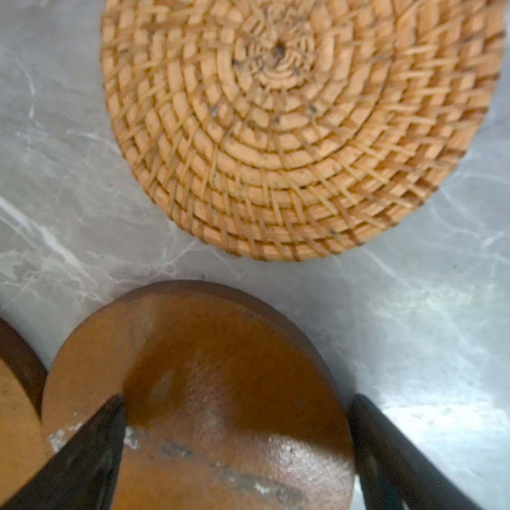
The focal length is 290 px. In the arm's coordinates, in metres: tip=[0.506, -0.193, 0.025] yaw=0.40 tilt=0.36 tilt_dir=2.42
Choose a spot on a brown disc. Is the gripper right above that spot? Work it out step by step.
Brown disc: pixel (214, 343)
Spot straight below the gripper: (235, 415)
Gap right in the picture ~ -0.006 m
Gap up in the picture ~ 0.024 m
Picture right, in the arm's axes = (cos(yaw), sin(yaw)) = (cos(0.40), sin(0.40)) = (0.921, 0.389)
Picture up, in the arm's axes = (-sin(yaw), cos(yaw)) = (-0.389, 0.921)
Move = gap right * picture right + gap up * picture up = -0.006 * (0.921, 0.389) + 0.024 * (-0.389, 0.921) = (-0.015, 0.020) m
Target = tip + move = (0.506, -0.193) + (-0.015, 0.020) = (0.491, -0.173) m
Distance to move = sqrt((-0.015)**2 + 0.020**2) = 0.025 m
Lined up (within 0.02 m)? 0.025 >= 0.02, so no
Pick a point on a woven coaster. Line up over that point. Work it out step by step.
Woven coaster: pixel (299, 124)
Spot straight below the gripper: (235, 415)
Gap right in the picture ~ 0.018 m
Gap up in the picture ~ 0.085 m
Picture right, in the arm's axes = (cos(yaw), sin(yaw)) = (cos(0.40), sin(0.40)) = (0.921, 0.389)
Picture up, in the arm's axes = (-sin(yaw), cos(yaw)) = (-0.389, 0.921)
Move = gap right * picture right + gap up * picture up = 0.018 * (0.921, 0.389) + 0.085 * (-0.389, 0.921) = (-0.016, 0.085) m
Target = tip + move = (0.506, -0.193) + (-0.016, 0.085) = (0.490, -0.108) m
Distance to move = sqrt((-0.016)**2 + 0.085**2) = 0.086 m
Lined up before moving (within 0.02 m)? 0.086 >= 0.02, so no
